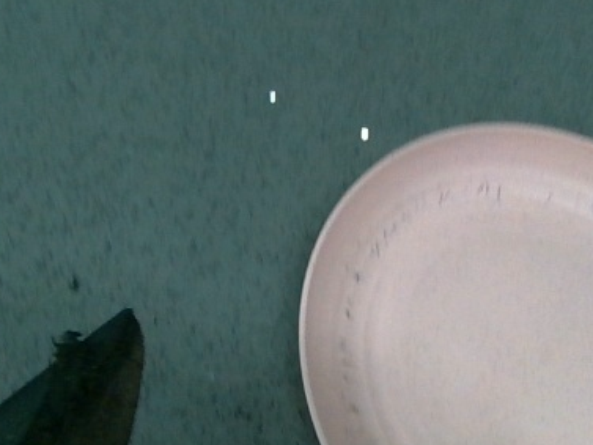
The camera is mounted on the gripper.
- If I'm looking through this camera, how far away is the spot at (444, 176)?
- 303 mm.
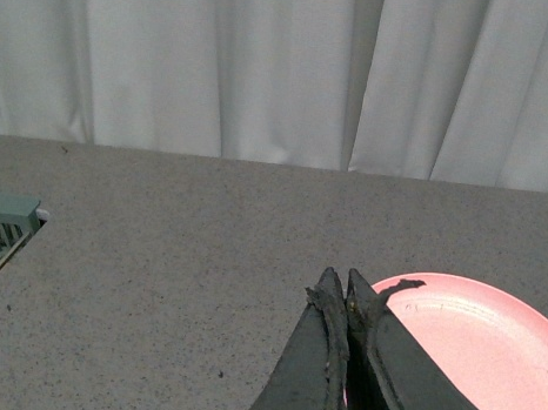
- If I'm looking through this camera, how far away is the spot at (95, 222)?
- 593 mm.
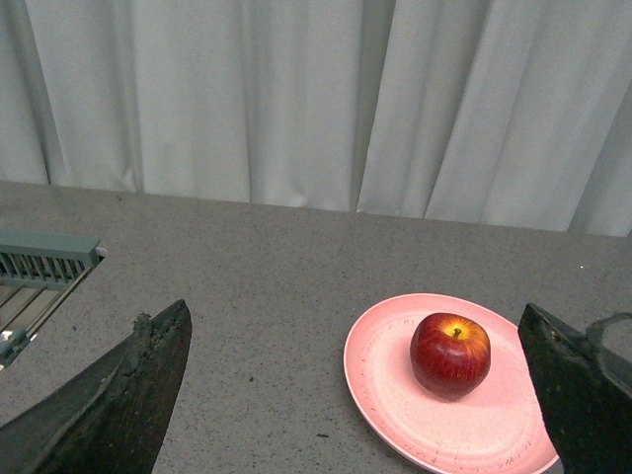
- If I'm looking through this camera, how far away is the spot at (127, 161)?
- 739 mm.
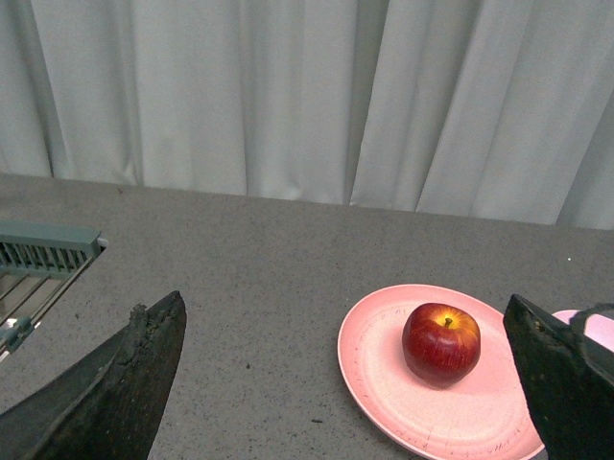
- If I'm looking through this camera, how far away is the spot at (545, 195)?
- 695 mm.
